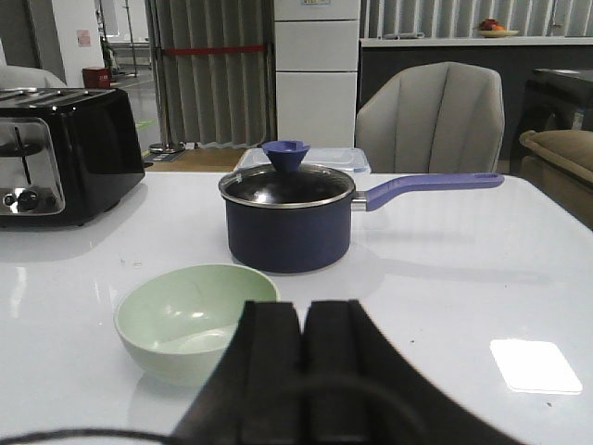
<question>What distance is point 384,323 from the camera at (metres)? Digits only.</question>
<answer>0.456</answer>
<question>Kindly provide the distance between point 384,323 and point 499,250. (Unit: metres) Digits only.</question>
<answer>0.238</answer>
<question>Of point 422,362 and point 70,98, is the latter farther from the camera?</question>
<answer>yes</answer>
<question>From the camera's point of view, is point 564,330 more than 1.1 m away?</question>
<answer>no</answer>
